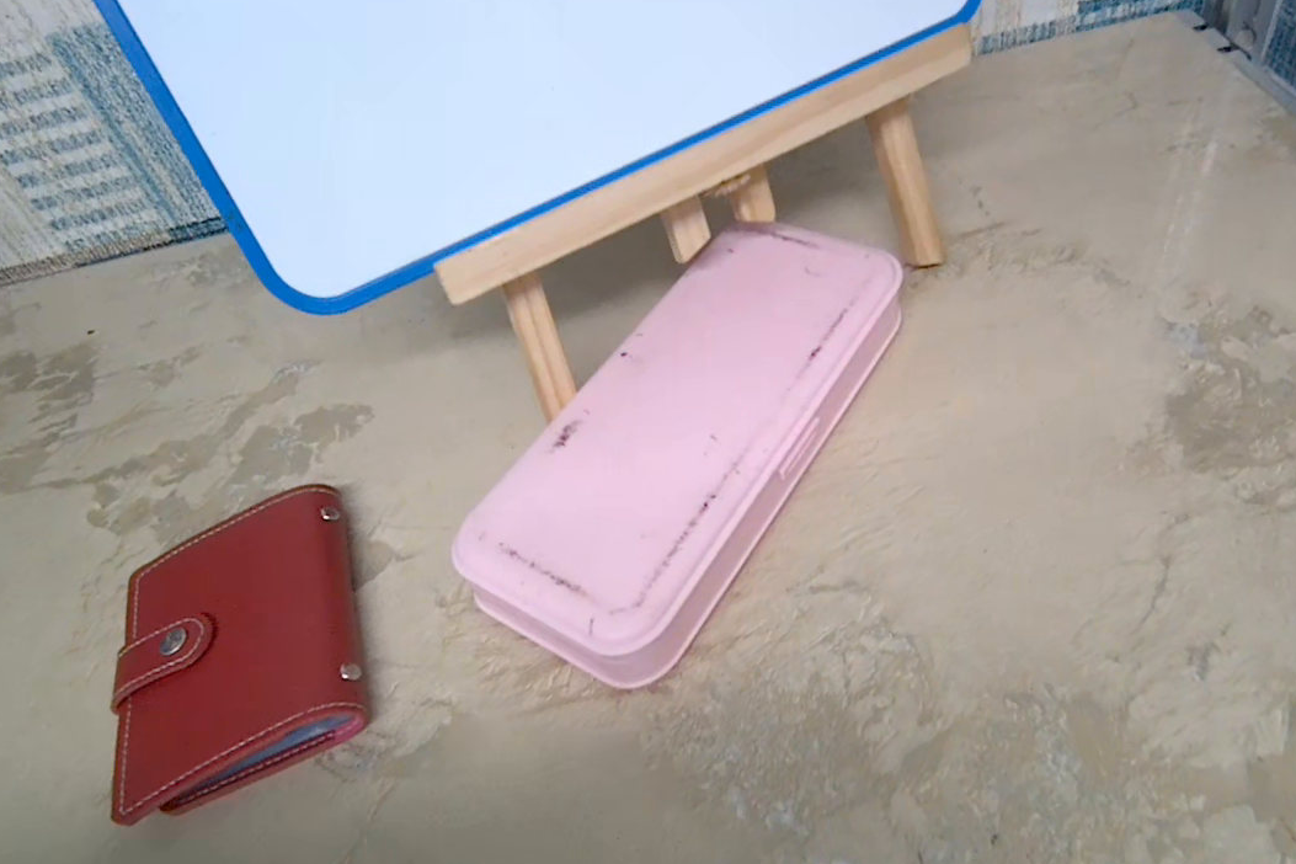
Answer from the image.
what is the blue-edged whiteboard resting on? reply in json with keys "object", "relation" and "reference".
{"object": "whiteboard", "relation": "on", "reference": "wooden easel"}

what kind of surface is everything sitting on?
a mottled beige, stone-look tabletop

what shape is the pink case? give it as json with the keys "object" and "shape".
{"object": "pink case", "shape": "long rectangle with rounded corners"}

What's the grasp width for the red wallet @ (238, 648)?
86 mm.

